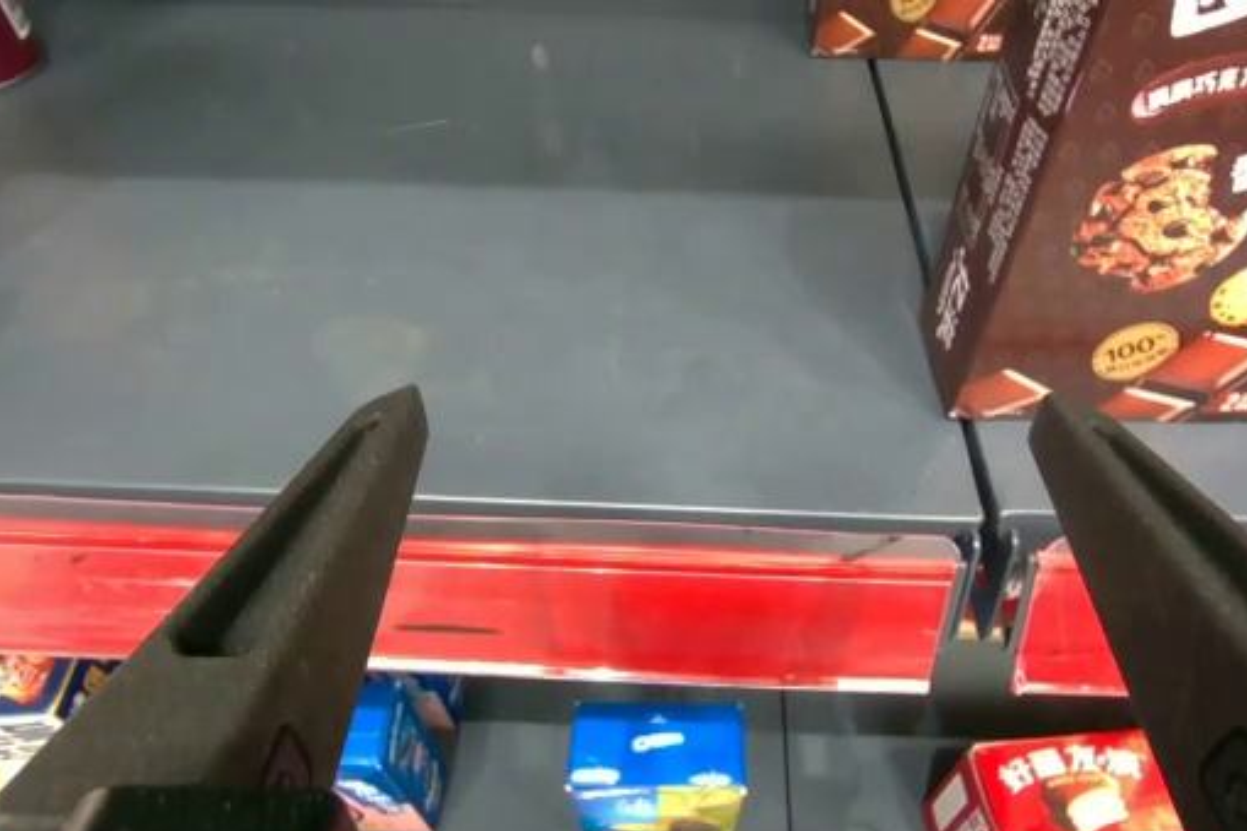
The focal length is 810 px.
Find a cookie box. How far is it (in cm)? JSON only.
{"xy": [657, 763], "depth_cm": 44.0}
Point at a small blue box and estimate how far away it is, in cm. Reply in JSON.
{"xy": [390, 785], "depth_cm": 47.0}
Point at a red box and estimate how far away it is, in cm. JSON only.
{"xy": [1042, 800], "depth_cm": 43.7}
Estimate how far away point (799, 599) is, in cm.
19.9
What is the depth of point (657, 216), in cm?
28.1
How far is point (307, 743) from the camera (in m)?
0.082
